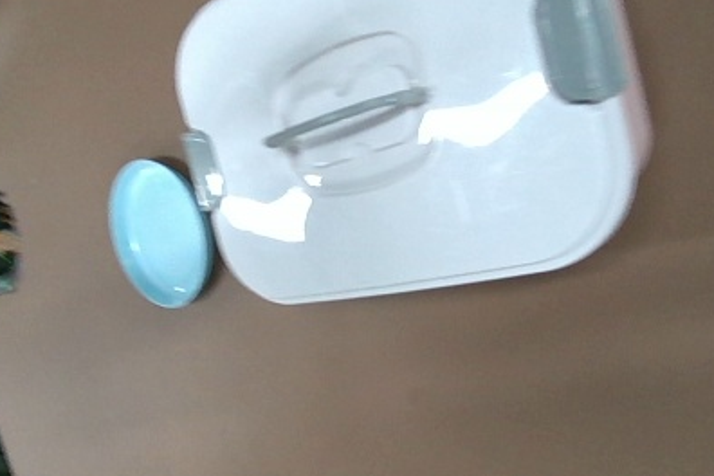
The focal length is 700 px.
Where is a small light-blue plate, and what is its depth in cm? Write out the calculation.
Pixel: (159, 233)
Edges: (144, 160), (178, 307)
Apparent size = sqrt((178 - 144)**2 + (307 - 160)**2) = 151 px
Real size ~ 18.8 cm
Distance = focal length * real size / apparent size = 700 * 18.8 / 151 = 87.2 cm
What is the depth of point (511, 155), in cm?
40.0
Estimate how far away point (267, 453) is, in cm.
85.0
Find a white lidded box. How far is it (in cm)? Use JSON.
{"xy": [419, 183], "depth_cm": 44.5}
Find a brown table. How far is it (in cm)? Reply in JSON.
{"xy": [500, 422], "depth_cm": 62.5}
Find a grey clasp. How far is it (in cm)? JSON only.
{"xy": [577, 35], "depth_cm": 35.8}
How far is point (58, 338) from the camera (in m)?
1.134
